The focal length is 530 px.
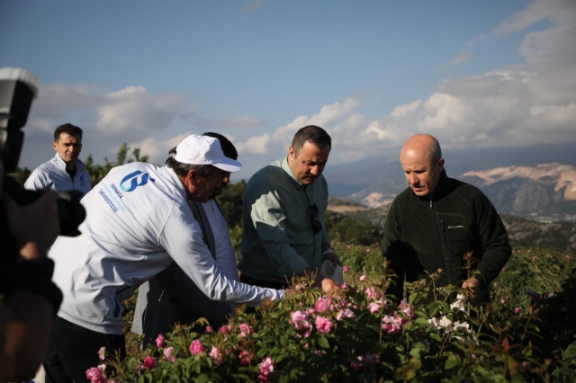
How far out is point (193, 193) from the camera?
333cm

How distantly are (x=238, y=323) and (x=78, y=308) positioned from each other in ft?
3.35

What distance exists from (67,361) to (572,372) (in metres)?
3.19

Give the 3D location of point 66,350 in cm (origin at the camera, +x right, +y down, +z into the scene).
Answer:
(-128, 92, 305)

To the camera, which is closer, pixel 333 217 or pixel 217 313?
pixel 217 313

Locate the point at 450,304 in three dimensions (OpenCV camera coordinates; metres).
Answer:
(0.93, 0.64, 3.01)

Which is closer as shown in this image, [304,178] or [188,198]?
[188,198]

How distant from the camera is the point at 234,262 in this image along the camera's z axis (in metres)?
4.15

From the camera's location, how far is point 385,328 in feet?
8.30

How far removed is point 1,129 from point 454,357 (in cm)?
175

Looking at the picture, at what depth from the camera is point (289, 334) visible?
226cm

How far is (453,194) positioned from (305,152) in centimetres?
121

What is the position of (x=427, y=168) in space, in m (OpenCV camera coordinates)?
(1.07, -0.18, 4.02)

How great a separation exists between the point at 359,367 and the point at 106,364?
4.30 feet

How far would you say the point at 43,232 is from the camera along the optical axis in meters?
1.51

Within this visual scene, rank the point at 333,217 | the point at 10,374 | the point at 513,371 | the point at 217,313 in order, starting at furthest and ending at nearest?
the point at 333,217 > the point at 217,313 > the point at 513,371 > the point at 10,374

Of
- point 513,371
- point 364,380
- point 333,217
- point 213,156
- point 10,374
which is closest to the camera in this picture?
point 10,374

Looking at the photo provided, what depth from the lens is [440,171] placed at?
4156 mm

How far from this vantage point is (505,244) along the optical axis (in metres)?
3.96

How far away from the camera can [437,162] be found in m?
4.08

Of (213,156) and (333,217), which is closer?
(213,156)

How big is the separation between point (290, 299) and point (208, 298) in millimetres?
1292

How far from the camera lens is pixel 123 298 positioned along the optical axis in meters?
3.15
